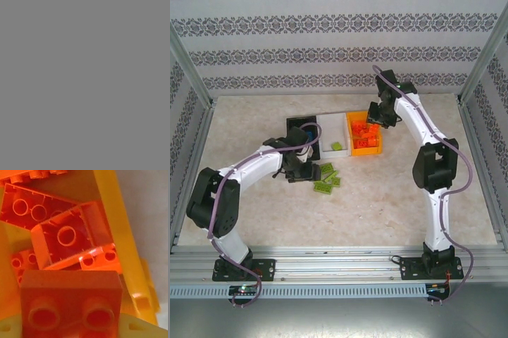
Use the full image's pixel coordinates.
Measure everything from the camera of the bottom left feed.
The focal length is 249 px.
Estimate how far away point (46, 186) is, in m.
0.207
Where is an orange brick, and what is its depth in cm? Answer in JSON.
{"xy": [71, 320], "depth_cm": 8.0}
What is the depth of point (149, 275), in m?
0.196
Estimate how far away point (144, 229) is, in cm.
19.7
